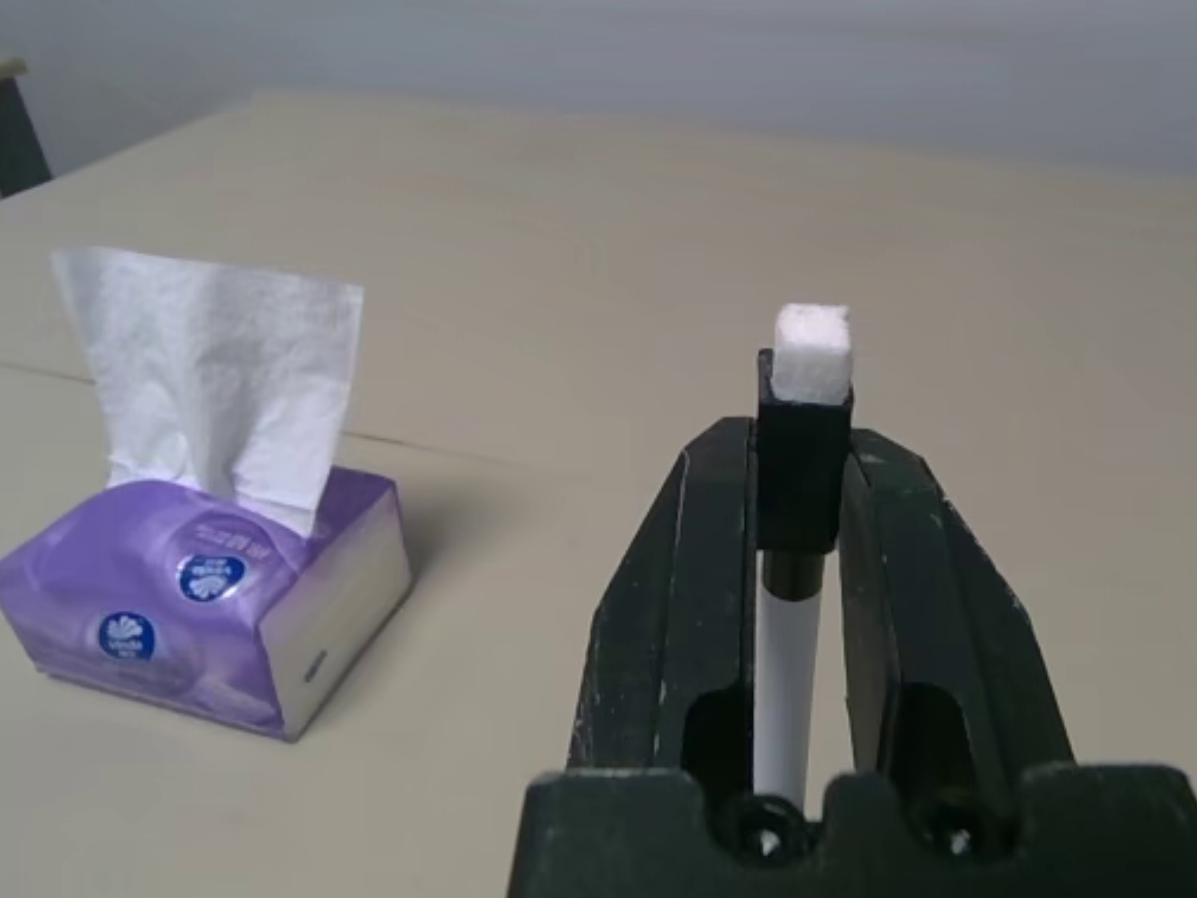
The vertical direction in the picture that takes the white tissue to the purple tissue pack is down.
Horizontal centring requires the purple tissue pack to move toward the right.
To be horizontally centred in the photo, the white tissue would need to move right.
